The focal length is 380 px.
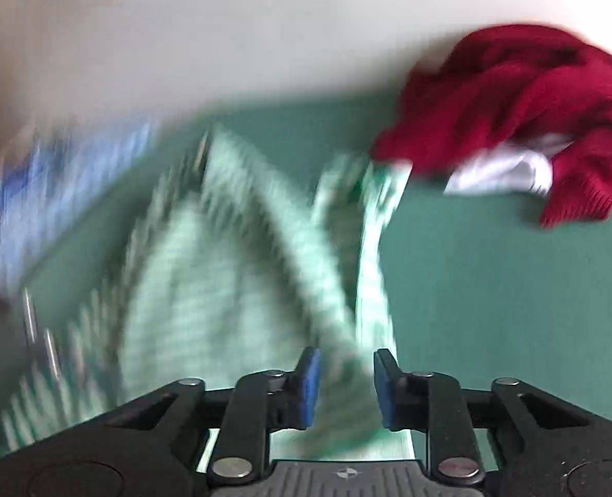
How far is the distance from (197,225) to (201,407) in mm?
281

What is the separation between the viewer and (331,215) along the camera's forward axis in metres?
0.344

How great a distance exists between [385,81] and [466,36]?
0.162 metres

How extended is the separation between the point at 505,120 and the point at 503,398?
0.362 m

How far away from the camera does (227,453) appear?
0.197 ft

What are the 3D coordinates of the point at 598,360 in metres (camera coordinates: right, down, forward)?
(0.197, 0.075, 0.196)

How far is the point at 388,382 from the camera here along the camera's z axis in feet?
0.319

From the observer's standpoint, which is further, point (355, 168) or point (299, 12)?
point (299, 12)

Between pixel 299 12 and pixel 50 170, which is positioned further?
pixel 50 170

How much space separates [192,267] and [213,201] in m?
0.067

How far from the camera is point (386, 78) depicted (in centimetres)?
56.8

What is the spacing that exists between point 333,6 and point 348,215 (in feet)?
1.262

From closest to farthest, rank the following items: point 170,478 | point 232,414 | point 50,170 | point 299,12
point 170,478 → point 232,414 → point 299,12 → point 50,170

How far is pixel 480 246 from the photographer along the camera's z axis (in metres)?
0.298

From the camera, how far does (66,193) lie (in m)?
0.622

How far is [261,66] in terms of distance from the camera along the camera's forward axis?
2.026ft

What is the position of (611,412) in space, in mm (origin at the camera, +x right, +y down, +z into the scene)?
(192, 103, 168)

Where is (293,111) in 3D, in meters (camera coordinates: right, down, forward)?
(-0.025, -0.223, 0.599)

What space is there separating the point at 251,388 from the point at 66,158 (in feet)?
2.900

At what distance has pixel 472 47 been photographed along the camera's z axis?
432mm

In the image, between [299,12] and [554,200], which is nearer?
[554,200]

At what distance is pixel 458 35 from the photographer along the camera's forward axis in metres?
0.474

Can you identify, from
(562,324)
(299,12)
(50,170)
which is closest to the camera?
(562,324)
